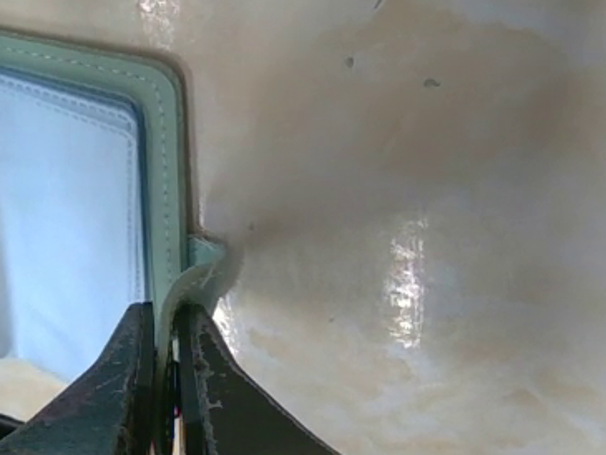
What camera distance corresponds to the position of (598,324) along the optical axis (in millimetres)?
132

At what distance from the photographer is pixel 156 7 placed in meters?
0.119

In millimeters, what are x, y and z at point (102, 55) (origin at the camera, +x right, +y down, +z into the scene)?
(-37, -31, 127)

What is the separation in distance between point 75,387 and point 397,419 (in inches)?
3.59

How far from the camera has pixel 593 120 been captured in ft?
0.358

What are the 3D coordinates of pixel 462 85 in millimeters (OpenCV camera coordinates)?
(23, -21, 112)

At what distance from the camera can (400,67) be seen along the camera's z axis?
11.3cm

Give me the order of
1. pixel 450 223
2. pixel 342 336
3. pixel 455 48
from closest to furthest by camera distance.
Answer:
pixel 455 48 < pixel 450 223 < pixel 342 336

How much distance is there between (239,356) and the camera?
172 millimetres

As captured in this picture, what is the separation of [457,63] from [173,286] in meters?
0.073

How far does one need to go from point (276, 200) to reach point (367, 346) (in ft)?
0.128

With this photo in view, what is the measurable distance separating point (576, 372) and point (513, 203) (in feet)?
0.129

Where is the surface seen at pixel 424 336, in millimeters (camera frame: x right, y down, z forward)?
(23, 21, 147)

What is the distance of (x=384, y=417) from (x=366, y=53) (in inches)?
3.51

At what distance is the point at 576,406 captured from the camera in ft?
0.479

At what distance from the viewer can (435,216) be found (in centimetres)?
12.8

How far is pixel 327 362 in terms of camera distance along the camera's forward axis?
16.3 cm

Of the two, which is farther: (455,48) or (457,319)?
(457,319)

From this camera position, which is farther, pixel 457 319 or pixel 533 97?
pixel 457 319

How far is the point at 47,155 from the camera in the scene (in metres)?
0.146

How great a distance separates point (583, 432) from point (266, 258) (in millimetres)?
70

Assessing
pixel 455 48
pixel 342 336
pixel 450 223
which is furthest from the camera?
pixel 342 336

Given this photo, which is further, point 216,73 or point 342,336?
point 342,336
